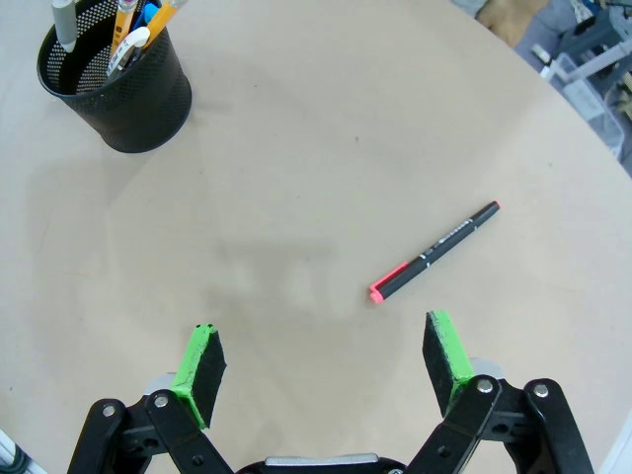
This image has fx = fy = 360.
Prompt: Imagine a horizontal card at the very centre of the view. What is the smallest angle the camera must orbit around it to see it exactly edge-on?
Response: 80°.

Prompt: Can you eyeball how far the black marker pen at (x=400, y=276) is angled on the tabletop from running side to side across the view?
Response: 34°.

